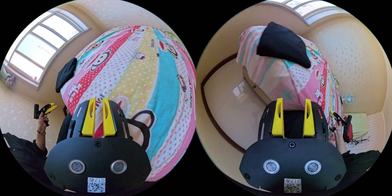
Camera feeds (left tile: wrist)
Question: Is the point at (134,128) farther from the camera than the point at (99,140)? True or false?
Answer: True

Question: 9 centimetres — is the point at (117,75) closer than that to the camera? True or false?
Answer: False

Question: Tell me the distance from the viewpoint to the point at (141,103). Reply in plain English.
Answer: Measured from the camera, the point at (141,103) is 12.4 centimetres away.

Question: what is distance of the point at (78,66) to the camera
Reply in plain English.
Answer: In this image, the depth of the point at (78,66) is roughly 46.4 centimetres.

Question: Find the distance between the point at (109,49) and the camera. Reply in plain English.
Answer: From the viewpoint of this photo, the point at (109,49) is 30.0 centimetres away.

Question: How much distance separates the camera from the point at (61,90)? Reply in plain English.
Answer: The distance from the camera to the point at (61,90) is 44.3 centimetres.

